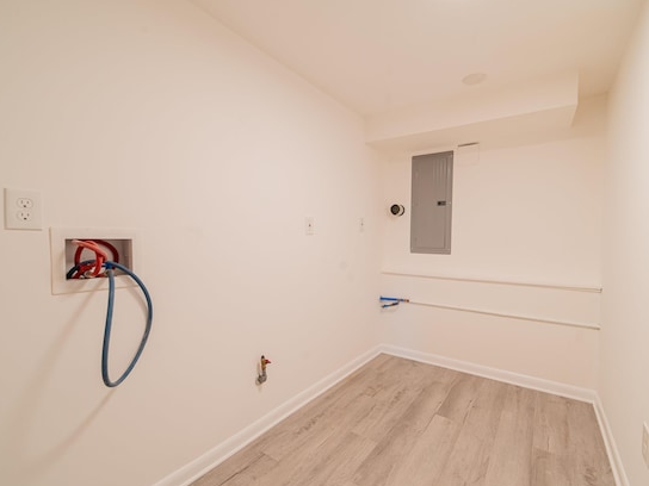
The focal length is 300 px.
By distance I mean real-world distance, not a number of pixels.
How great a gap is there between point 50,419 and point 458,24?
7.90 ft

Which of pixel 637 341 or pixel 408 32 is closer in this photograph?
pixel 637 341

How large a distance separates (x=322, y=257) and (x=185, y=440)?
1.34m

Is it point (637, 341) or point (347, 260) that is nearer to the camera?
point (637, 341)

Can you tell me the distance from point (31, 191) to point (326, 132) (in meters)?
1.72

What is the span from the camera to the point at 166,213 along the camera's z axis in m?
1.42

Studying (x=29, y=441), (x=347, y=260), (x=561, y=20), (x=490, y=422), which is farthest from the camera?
(x=347, y=260)

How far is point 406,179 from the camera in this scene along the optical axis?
300 centimetres

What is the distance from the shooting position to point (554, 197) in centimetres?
229

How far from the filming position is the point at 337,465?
63.0 inches

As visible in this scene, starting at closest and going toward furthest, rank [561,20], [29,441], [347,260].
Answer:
[29,441], [561,20], [347,260]

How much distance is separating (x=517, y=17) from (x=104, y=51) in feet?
6.03

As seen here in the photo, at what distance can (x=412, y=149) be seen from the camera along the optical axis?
2.90 metres

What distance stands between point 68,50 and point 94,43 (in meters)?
0.10

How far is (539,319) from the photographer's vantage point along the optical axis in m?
2.28

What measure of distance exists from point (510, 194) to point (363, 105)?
1.46m

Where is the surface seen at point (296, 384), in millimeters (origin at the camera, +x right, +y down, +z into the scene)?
(-183, 982, 2124)

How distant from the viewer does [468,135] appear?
241 cm

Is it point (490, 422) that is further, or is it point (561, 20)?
point (490, 422)

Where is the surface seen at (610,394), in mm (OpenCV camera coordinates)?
(1692, 899, 1665)

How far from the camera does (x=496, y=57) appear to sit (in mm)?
1740

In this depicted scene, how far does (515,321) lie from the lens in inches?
93.8

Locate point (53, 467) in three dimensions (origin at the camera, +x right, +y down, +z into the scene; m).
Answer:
(-0.94, 0.79, 1.14)
